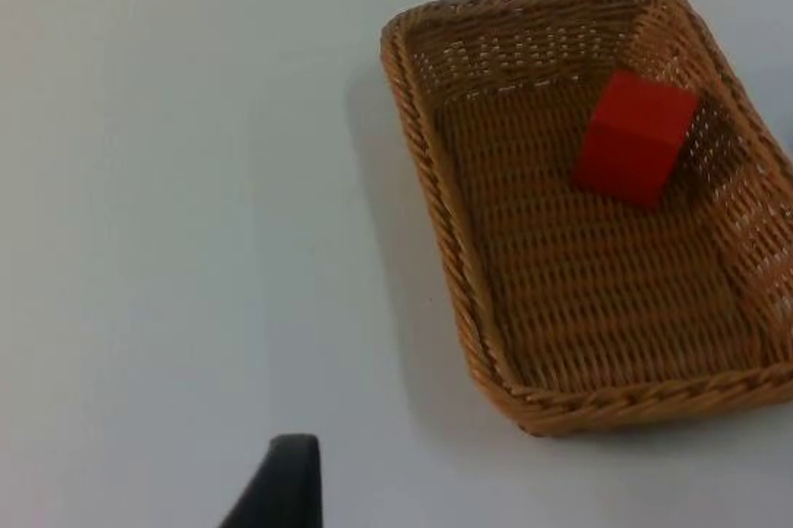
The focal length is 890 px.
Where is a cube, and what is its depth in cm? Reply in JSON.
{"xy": [641, 119], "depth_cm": 49.6}
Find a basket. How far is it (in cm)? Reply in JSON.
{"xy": [609, 315], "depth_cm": 47.9}
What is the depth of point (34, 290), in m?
0.52
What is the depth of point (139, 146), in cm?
59.4
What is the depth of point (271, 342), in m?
0.48
